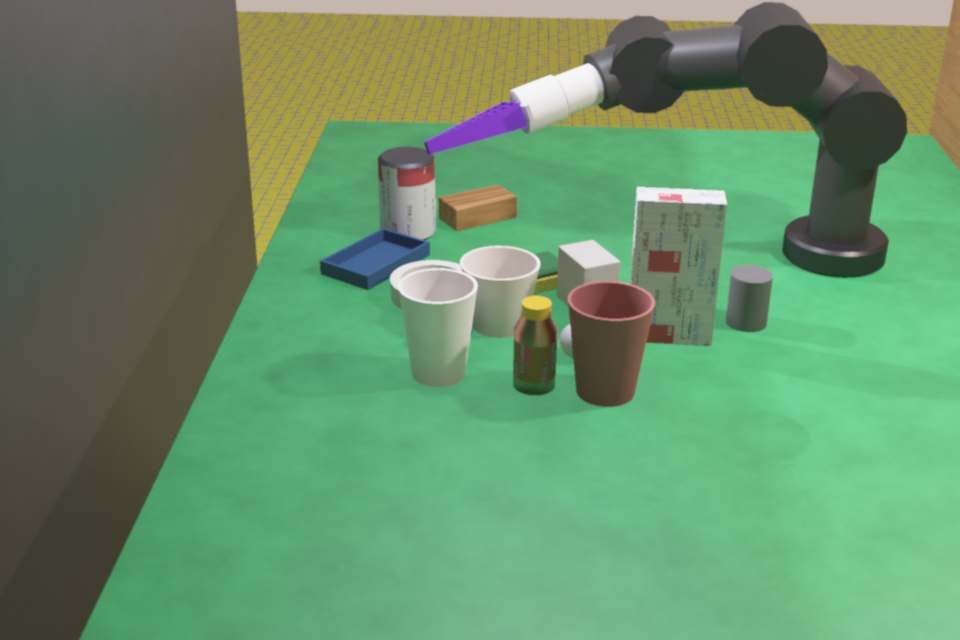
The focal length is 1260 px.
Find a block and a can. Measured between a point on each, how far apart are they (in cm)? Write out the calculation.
Block: at (477, 207), depth ≈ 168.7 cm
Can: at (407, 191), depth ≈ 161.3 cm
Offset across the image ≈ 9.1 cm
Depth offset = 168.7 - 161.3 = 7.4 cm
Distance = sqrt(offset across the image^2 + depth offset^2) = sqrt(9.1^2 + 7.4^2) = 11.7 cm
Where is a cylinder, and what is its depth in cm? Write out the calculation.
Position in the image: (749, 298)
Edge pixels: (745, 331), (752, 265)
Size in the image = sqrt((752 - 745)^2 + (331 - 265)^2) = 66 px
True size ≈ 7.7 cm
Distance = focal length * true size / size in the image = 1260 * 7.7 / 66 = 147.0 cm
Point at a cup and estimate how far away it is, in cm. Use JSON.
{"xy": [500, 293], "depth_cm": 138.7}
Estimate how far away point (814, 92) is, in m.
1.485
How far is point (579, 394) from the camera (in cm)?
130.8
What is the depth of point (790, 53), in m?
1.448
